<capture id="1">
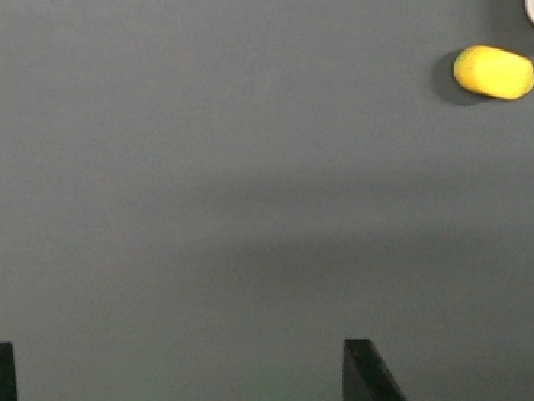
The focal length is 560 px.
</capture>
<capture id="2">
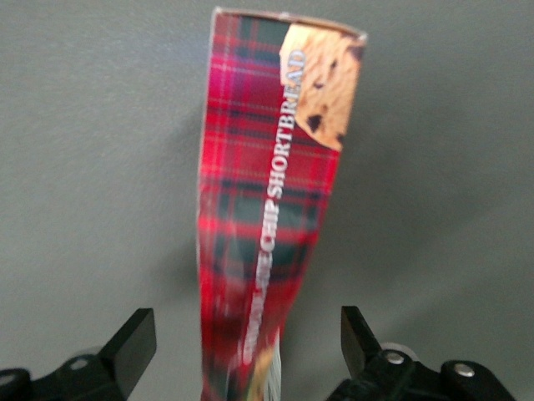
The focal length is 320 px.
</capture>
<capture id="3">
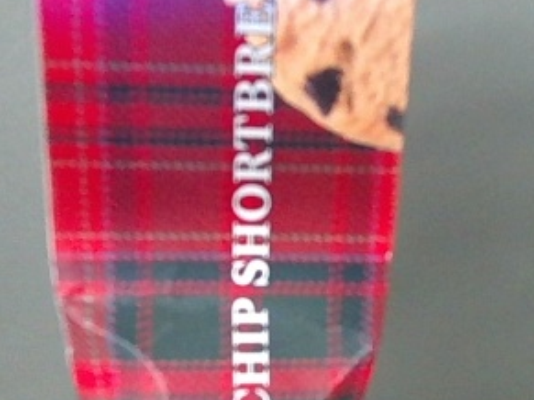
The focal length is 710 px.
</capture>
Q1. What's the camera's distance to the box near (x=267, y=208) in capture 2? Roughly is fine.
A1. 11 centimeters, roughly.

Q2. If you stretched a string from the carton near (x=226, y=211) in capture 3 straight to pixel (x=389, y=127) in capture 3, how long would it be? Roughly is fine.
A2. They're about 2 centimeters apart.

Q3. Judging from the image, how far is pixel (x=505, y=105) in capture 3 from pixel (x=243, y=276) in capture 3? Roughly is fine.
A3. It comes to 32 centimeters.

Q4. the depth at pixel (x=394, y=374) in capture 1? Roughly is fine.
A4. I'd say 70 centimeters.

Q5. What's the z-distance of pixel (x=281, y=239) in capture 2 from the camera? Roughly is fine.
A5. The depth is 12 centimeters.

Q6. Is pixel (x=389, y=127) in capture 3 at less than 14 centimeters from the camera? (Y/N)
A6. Y

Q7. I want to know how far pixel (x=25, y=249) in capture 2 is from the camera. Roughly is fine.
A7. Roughly 18 centimeters.

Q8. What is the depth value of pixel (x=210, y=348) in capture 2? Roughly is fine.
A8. Maybe 13 centimeters.

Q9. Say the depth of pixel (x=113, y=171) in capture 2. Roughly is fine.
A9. I'd say 17 centimeters.

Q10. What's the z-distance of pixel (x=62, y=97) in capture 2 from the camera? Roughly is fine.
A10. Around 15 centimeters.

